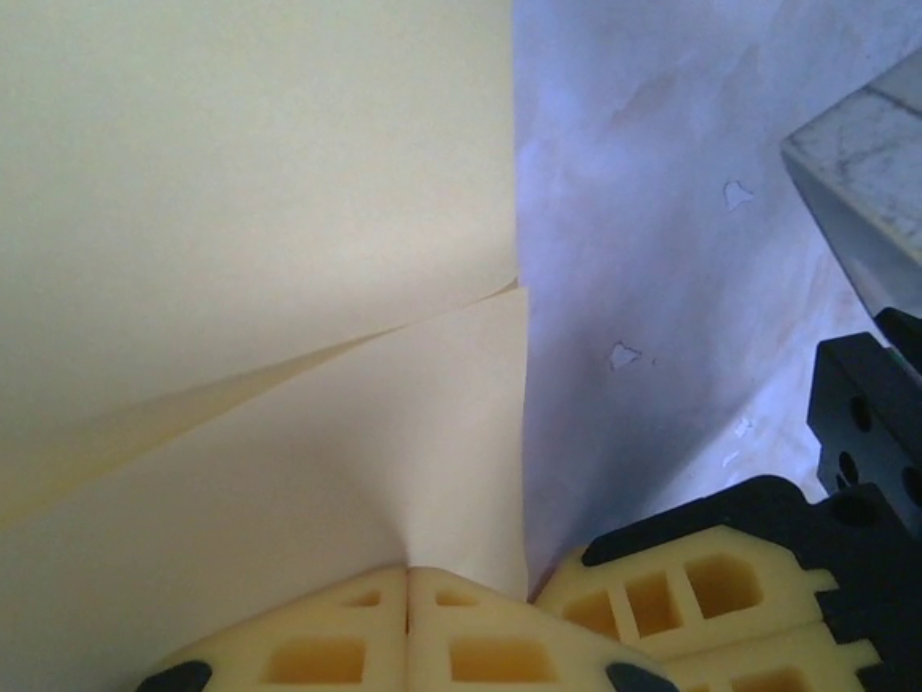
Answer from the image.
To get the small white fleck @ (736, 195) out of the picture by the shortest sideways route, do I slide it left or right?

right

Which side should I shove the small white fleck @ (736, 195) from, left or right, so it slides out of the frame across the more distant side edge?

right

